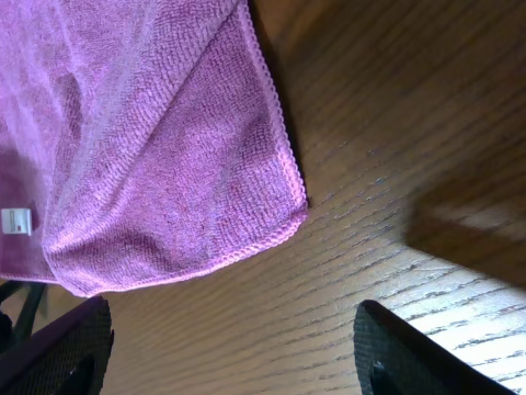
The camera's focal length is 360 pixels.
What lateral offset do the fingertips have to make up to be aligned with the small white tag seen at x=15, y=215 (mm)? left: 166 mm
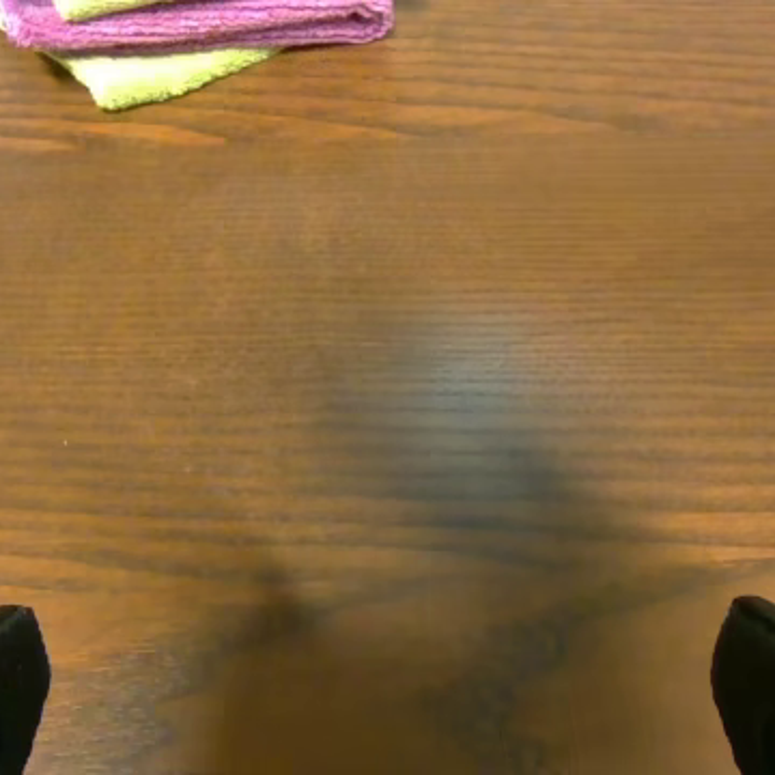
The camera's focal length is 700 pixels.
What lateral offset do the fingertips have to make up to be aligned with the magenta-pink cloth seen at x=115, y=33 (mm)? left: 102 mm
